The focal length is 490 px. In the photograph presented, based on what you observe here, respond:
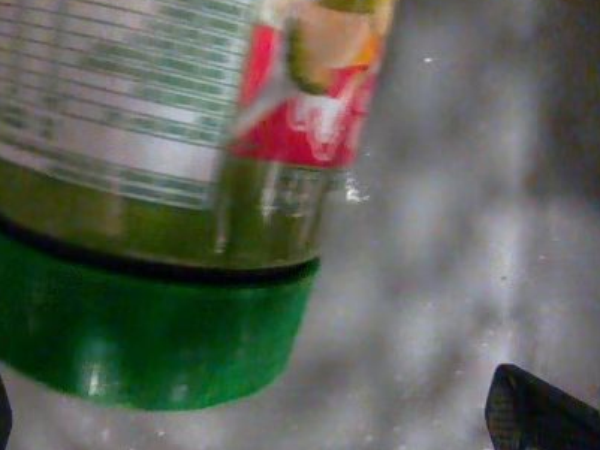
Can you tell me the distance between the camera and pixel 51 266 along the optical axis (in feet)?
0.217

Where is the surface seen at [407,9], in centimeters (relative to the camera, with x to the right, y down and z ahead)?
(2.6, -5.3, 12.2)

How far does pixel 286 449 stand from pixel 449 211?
0.285 feet

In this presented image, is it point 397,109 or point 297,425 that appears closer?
point 397,109

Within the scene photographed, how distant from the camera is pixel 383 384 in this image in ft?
0.482

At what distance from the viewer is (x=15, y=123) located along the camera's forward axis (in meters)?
0.063

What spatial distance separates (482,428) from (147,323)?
0.404 ft

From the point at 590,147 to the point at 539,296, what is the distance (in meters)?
0.042

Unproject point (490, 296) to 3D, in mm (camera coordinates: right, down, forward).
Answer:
(53, 20, 142)

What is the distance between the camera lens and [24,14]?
6.0cm

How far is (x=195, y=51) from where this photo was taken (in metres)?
0.061

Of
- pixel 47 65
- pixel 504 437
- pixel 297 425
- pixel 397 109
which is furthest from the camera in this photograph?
pixel 297 425

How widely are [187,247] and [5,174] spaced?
0.092 feet

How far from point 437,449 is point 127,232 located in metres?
0.129

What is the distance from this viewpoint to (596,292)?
132 millimetres

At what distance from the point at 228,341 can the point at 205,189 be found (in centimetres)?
2.6

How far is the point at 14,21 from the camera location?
0.061m

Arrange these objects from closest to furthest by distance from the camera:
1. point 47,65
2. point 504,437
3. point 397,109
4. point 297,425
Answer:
1. point 47,65
2. point 504,437
3. point 397,109
4. point 297,425

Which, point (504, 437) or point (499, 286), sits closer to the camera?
point (504, 437)

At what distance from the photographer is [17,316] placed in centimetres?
6.9

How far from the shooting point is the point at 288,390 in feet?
0.478

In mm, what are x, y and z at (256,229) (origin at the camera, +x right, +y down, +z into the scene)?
(-7, 1, 73)
